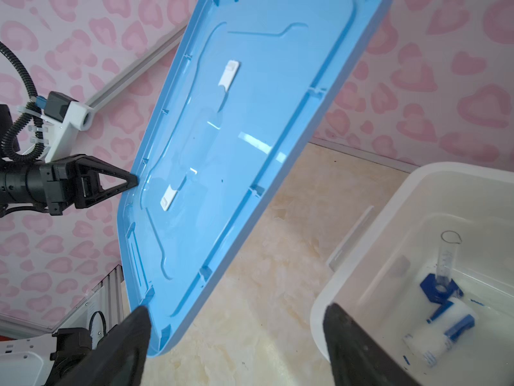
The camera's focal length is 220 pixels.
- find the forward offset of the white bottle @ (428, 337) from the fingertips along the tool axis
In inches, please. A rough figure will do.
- 4 in
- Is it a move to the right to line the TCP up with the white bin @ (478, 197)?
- yes
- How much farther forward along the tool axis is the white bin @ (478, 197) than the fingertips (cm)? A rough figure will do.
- 14 cm
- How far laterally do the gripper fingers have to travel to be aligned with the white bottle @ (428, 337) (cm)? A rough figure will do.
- right by 24 cm
